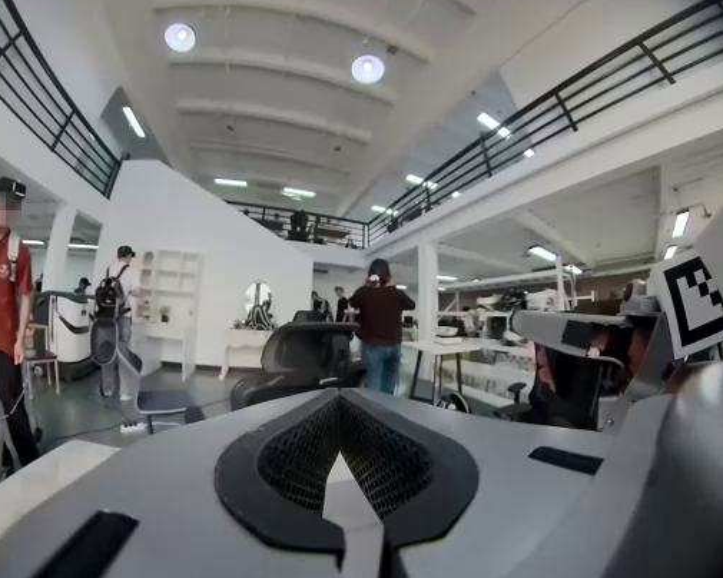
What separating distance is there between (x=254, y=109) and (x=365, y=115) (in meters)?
2.844

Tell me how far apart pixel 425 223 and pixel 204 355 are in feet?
13.686

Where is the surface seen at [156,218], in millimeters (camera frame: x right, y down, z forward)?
(-3217, -1135, 2448)

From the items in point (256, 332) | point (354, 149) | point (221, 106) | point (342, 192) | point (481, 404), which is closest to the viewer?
point (481, 404)

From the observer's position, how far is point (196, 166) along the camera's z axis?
5.413 meters

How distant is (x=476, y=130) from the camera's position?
476.0 cm

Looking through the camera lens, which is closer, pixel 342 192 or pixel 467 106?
pixel 467 106

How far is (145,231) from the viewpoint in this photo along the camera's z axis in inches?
92.71

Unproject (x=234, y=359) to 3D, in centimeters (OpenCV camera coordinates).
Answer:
(-191.4, 110.5, 287.0)

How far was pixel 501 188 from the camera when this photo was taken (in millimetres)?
2421

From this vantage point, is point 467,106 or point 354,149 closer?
point 467,106

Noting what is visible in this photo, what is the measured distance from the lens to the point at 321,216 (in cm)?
540.2

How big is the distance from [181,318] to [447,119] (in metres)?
7.104

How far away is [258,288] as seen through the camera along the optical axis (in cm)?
320.2

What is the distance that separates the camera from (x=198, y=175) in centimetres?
566.2

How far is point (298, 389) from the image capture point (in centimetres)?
53.7

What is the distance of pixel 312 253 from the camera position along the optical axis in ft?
16.241

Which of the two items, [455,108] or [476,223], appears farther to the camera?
[455,108]

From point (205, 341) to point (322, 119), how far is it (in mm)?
5840

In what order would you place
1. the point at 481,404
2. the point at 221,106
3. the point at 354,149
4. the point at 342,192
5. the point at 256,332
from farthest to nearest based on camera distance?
the point at 342,192, the point at 354,149, the point at 221,106, the point at 256,332, the point at 481,404

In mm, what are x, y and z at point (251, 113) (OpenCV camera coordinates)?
(-2600, -4375, 4001)

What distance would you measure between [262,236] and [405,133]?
12.638 ft

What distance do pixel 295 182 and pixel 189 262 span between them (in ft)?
18.579
